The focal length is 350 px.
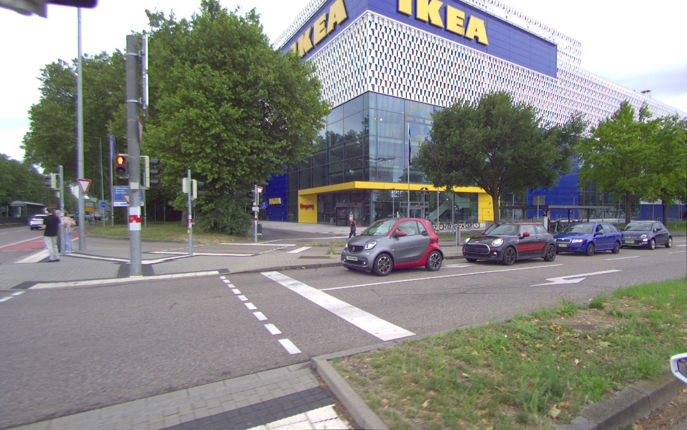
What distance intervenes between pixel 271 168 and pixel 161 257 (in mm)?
13738

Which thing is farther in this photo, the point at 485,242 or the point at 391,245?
the point at 485,242

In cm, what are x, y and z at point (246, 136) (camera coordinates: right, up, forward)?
(-708, 553, 2497)

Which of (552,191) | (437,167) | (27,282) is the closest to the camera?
(27,282)

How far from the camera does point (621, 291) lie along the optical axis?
6.33 m

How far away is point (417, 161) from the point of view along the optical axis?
98.1 feet

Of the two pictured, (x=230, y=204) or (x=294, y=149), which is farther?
(x=294, y=149)

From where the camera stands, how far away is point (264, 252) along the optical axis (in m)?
15.5

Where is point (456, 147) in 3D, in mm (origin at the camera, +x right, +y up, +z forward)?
(7606, 4645, 24262)

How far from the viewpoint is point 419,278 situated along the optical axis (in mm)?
8639

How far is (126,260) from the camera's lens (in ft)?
41.2

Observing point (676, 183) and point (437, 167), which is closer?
point (437, 167)

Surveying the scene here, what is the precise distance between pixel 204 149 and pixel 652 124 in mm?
51723

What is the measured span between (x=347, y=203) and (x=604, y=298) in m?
38.7

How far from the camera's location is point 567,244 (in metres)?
15.3

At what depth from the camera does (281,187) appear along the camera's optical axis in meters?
62.6

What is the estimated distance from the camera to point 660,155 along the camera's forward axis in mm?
38381

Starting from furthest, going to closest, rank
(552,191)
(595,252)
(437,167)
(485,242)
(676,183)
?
(552,191), (676,183), (437,167), (595,252), (485,242)

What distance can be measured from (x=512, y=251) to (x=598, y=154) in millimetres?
35534

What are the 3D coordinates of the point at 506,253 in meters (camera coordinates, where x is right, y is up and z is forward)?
(5.36, -1.14, 11.77)

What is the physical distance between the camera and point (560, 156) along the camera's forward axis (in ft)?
87.4

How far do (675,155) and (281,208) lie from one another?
55417mm

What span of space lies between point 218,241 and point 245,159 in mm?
6107
